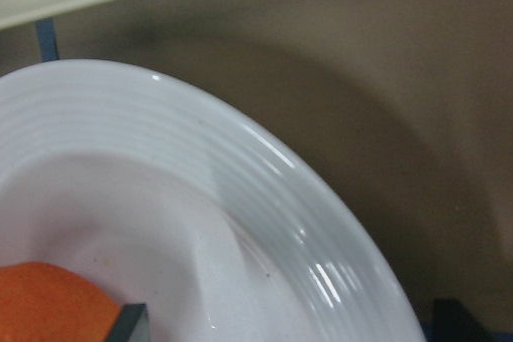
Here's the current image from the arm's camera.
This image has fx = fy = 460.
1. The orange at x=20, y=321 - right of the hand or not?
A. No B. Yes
A
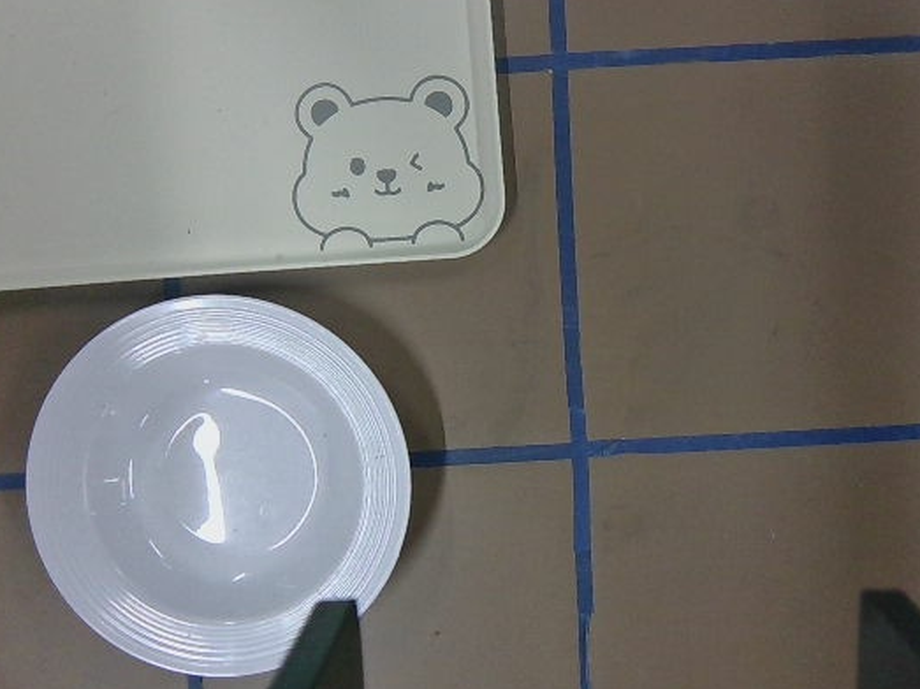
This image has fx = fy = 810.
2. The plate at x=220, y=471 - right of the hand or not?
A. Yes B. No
B
